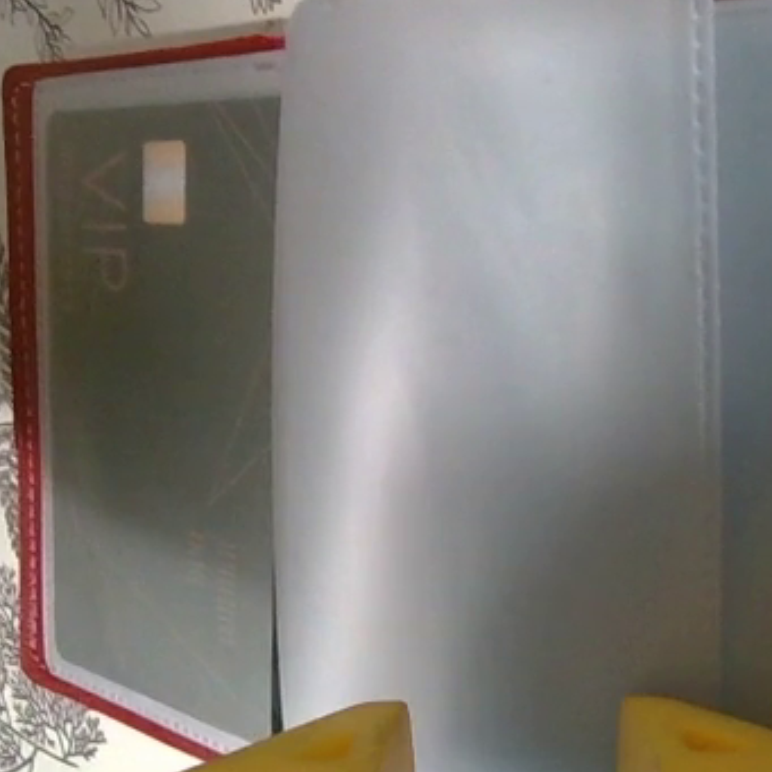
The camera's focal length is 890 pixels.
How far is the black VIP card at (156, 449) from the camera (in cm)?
14.1
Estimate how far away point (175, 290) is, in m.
0.131
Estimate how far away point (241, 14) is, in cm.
12.1
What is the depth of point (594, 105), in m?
0.084
